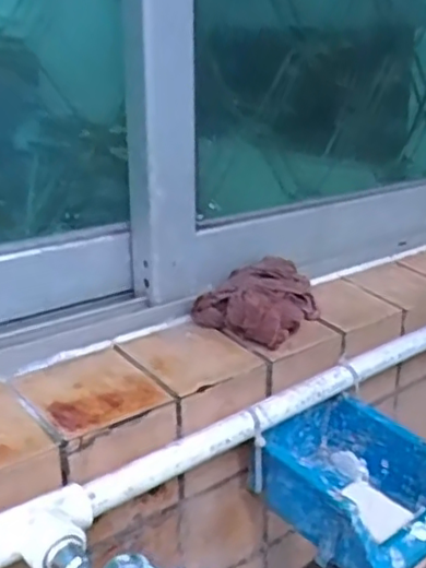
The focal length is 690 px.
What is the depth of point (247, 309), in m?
0.67
